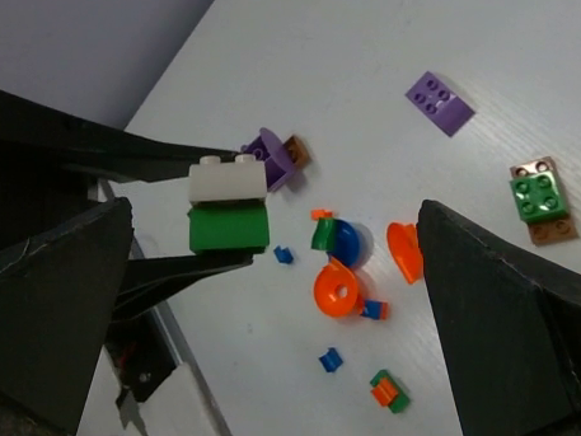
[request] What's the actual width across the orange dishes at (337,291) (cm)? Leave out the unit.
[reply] 5.2
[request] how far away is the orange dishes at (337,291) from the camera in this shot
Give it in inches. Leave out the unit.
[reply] 18.3
